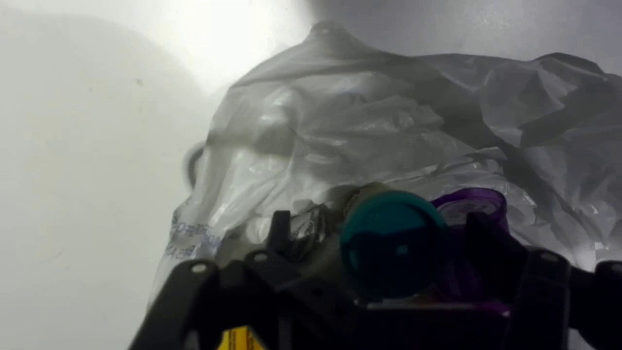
Question: the surface at column 46, row 301 vs the teal-lidded can at column 393, row 238, which is further away
Use a full sentence.
Answer: Given the surface at column 46, row 301 and the teal-lidded can at column 393, row 238, the farther one from the lens is the surface at column 46, row 301.

Question: Let me know the depth of the surface at column 569, row 283. A rough figure will do. Use a full sentence.
Answer: Looking through the camera, the surface at column 569, row 283 is about 0.11 metres away.

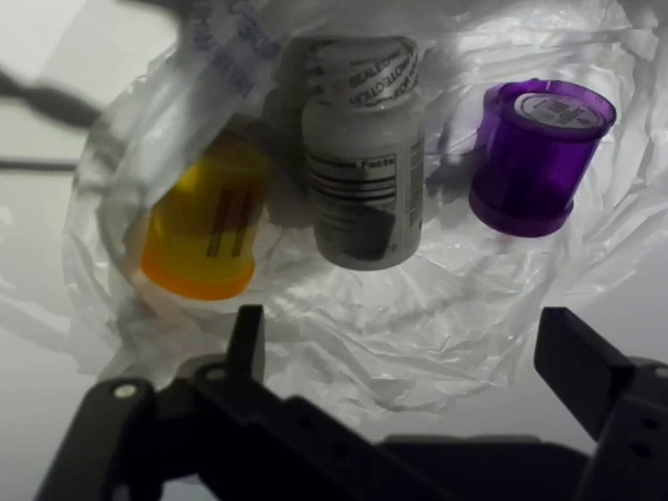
Question: the purple jar at column 534, row 163 vs the surface at column 433, row 227, which is further away
Use a full sentence.
Answer: Given the purple jar at column 534, row 163 and the surface at column 433, row 227, the farther one from the lens is the surface at column 433, row 227.

Question: Let me know the depth of the yellow-orange jar at column 207, row 229. A rough figure will do. Use a full sentence.
Answer: Looking through the camera, the yellow-orange jar at column 207, row 229 is about 0.19 metres away.

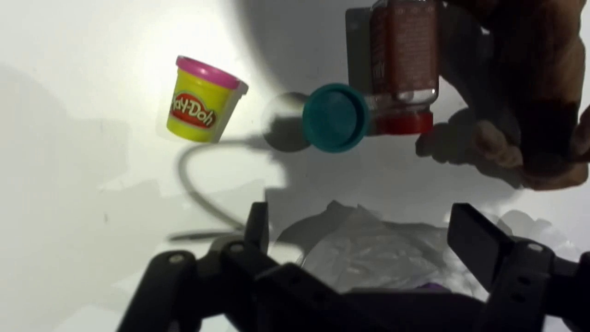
Question: the plastic bag at column 369, row 248 vs the pink-lidded yellow tub at column 198, row 103, which is further away
Use a full sentence.
Answer: Given the plastic bag at column 369, row 248 and the pink-lidded yellow tub at column 198, row 103, the farther one from the lens is the plastic bag.

Question: Let me know the depth of the teal-lidded tub at column 335, row 117. A rough figure will do. Use a full sentence.
Answer: Looking through the camera, the teal-lidded tub at column 335, row 117 is about 0.25 metres away.

